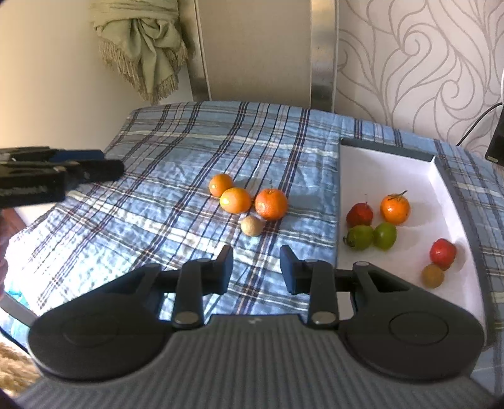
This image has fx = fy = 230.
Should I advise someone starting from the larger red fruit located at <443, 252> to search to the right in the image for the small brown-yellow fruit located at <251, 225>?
no
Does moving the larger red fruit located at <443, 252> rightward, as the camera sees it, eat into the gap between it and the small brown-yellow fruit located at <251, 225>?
no
